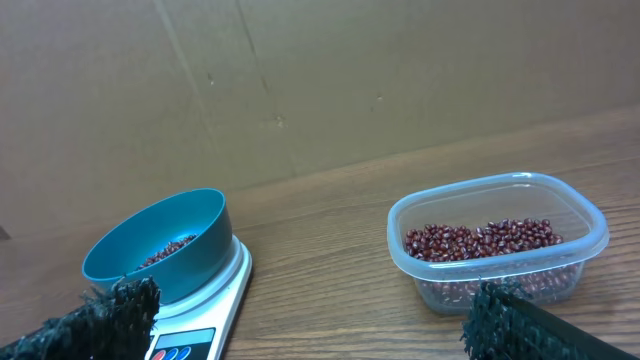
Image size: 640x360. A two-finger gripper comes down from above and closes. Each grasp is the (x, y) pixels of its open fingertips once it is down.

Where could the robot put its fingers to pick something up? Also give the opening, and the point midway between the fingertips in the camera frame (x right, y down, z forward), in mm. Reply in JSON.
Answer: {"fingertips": [[483, 279], [501, 305]], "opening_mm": 26, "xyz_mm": [132, 86, 243]}

